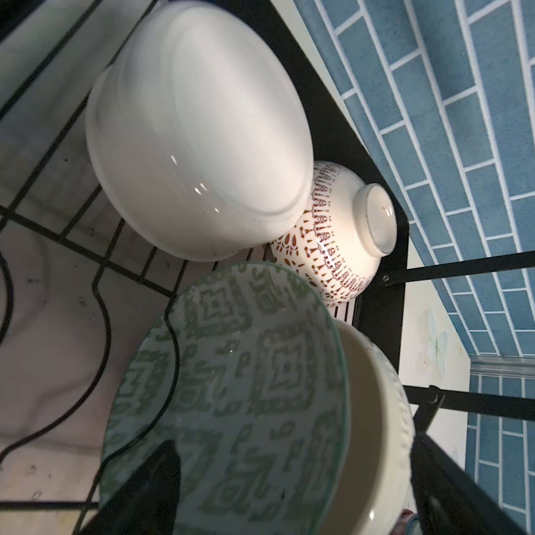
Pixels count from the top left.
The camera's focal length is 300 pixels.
**How wide is the white bowl at <199, 136>, for grasping purposes in inches?**
I'd estimate 4.2 in.

**Need depth of the white bowl at <199, 136> from the camera. Report lengths in inches.**
The white bowl at <199, 136> sits about 4.7 in away.

